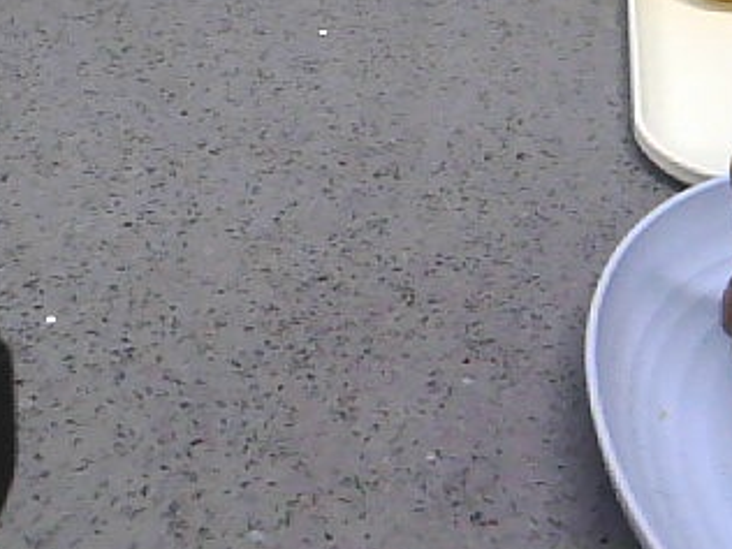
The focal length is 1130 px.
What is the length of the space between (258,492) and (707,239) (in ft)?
0.541

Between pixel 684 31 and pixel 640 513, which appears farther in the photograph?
pixel 684 31

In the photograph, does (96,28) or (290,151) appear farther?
(96,28)

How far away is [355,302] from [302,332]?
0.070ft

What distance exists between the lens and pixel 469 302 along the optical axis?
1.200 feet

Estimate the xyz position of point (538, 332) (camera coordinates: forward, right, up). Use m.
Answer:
(0.358, 0.054, -0.018)

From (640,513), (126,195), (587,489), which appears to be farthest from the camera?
(126,195)

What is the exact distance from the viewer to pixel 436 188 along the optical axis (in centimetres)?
40.7

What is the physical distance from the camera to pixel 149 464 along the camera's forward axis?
0.313 metres

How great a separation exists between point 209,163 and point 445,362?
0.398ft

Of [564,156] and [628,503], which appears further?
[564,156]

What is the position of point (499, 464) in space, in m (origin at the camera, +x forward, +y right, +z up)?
(0.320, 0.037, -0.052)

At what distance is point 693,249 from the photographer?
36.4 centimetres

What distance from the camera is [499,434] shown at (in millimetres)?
328

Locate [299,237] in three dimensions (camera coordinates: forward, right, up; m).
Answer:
(0.382, -0.022, 0.012)

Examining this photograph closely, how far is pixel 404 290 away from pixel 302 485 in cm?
8.0

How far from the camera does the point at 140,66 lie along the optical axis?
0.452 meters

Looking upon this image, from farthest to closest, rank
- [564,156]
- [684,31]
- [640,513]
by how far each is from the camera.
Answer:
[684,31]
[564,156]
[640,513]

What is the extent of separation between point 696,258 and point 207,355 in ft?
0.514

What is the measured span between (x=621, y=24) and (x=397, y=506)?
284 mm

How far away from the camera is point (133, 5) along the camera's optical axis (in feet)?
1.595

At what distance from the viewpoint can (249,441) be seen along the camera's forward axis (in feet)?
1.051

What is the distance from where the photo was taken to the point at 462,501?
1.019 feet
